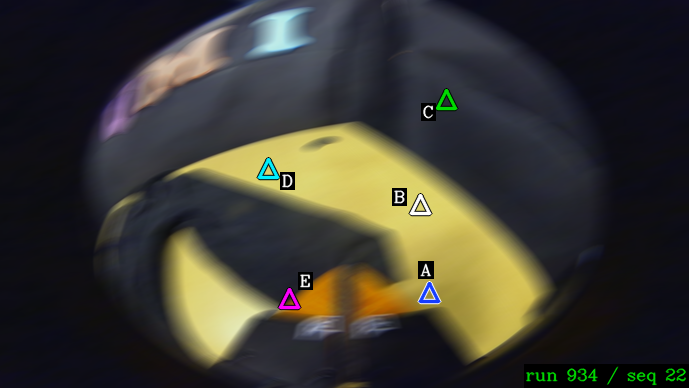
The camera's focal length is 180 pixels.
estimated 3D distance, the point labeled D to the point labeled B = 28.4 cm
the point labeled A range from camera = 13.2 cm
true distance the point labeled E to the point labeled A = 12.6 cm
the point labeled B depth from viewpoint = 22.5 cm
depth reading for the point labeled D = 32.5 cm
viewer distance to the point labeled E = 13.4 cm
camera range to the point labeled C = 45.5 cm
